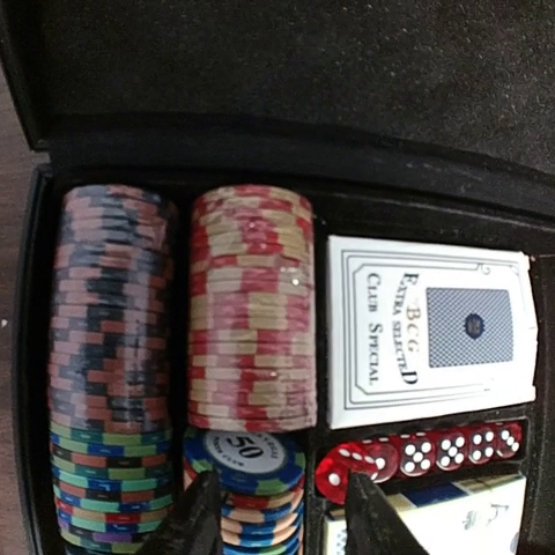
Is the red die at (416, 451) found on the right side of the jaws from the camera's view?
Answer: yes
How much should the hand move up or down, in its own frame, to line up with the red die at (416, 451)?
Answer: 23 millimeters down
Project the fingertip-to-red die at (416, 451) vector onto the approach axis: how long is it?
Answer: 32 millimeters
